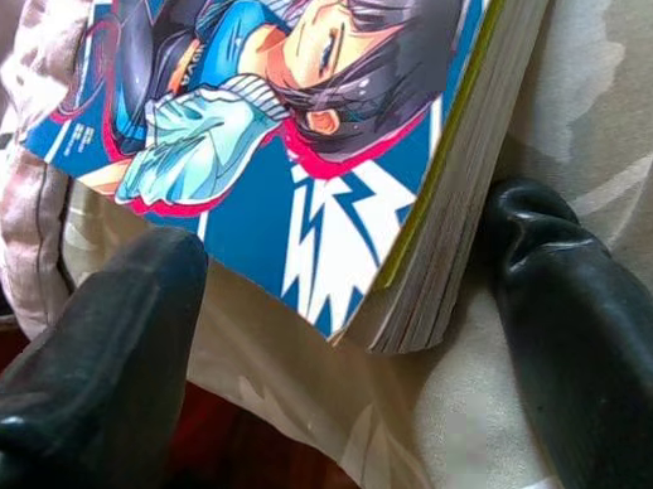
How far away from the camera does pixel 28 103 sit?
23.5 cm

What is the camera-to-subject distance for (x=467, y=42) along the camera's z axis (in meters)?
0.08

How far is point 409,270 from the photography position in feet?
0.28

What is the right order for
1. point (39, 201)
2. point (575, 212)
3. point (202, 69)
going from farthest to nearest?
point (39, 201)
point (202, 69)
point (575, 212)

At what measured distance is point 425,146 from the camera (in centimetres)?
8.2

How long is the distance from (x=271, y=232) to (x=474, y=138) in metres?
0.04

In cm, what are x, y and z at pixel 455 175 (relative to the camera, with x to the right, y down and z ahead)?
(2.2, -1.2, 8.7)

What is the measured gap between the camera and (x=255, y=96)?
4.86 inches

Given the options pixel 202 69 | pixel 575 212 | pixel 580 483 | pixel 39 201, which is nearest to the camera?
pixel 580 483

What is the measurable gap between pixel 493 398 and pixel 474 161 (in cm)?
4.6

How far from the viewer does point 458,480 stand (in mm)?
100

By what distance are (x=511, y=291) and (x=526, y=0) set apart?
0.05 metres

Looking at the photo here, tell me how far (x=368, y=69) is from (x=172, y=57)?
0.283ft

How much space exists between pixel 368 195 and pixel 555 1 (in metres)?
0.05

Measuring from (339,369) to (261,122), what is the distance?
0.227 feet

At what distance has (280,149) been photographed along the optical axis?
0.362 ft

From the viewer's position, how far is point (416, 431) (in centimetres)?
11.2

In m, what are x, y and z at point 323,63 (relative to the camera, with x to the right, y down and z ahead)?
(-0.001, -0.038, 0.106)

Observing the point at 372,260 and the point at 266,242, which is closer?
the point at 372,260

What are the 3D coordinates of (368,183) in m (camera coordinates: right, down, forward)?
(0.007, -0.011, 0.088)

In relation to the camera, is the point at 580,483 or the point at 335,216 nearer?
the point at 580,483

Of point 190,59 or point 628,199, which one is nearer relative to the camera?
point 628,199

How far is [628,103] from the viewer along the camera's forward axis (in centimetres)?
8.4
